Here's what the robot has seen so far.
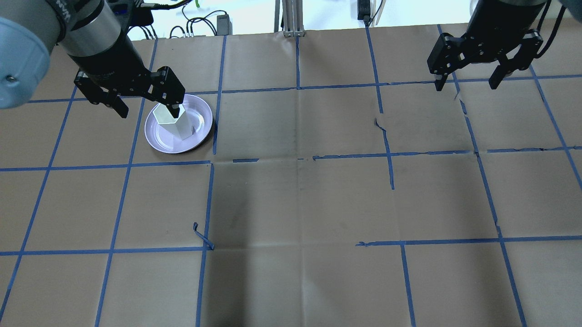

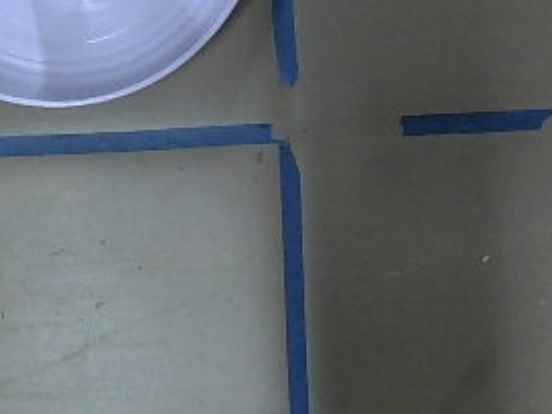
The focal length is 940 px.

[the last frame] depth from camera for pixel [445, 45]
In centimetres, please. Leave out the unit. 46.1
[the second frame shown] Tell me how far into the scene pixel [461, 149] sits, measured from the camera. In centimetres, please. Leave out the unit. 46.8
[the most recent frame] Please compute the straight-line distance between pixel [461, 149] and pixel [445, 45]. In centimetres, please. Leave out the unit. 5.1
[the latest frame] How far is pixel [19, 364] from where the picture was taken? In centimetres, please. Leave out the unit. 48.0
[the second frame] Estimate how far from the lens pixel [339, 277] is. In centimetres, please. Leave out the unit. 47.5
